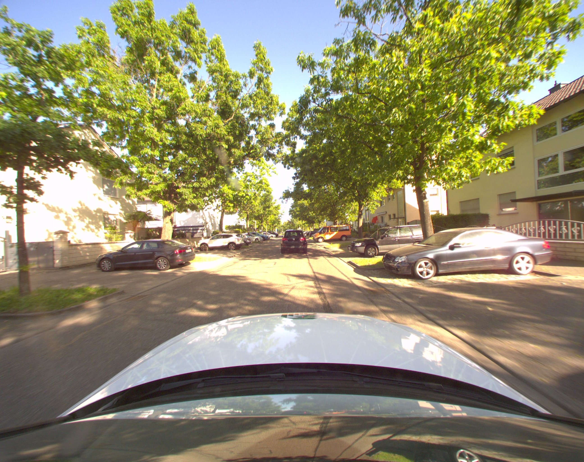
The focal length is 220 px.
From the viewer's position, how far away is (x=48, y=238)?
40.6 feet

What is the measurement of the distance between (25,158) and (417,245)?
1117 cm

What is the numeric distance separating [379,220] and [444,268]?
31340 millimetres

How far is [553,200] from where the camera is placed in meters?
11.8

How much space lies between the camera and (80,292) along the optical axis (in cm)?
580

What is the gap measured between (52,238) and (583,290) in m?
21.5

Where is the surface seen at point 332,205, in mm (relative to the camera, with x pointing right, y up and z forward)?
(5084, 3360, 30836)

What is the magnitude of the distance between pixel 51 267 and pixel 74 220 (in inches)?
187

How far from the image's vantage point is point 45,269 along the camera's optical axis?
10.4 m

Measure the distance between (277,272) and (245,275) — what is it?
116cm

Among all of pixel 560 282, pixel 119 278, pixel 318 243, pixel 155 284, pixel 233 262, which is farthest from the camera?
pixel 318 243

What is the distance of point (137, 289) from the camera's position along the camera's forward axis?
6615 mm

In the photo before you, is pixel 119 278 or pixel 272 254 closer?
pixel 119 278

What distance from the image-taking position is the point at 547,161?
12.6 metres

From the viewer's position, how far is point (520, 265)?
6.18 meters

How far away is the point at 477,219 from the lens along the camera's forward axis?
1334 cm

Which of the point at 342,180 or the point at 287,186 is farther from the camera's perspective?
the point at 287,186

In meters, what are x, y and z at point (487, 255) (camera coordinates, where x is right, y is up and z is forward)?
(5.53, -0.74, 6.32)

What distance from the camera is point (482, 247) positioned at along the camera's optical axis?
6.33 metres

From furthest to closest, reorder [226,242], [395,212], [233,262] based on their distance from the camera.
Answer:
[395,212], [226,242], [233,262]

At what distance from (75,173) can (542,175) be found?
21.8 metres

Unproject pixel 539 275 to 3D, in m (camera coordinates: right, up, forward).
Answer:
(6.63, -1.22, 5.96)

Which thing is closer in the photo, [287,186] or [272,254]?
[272,254]
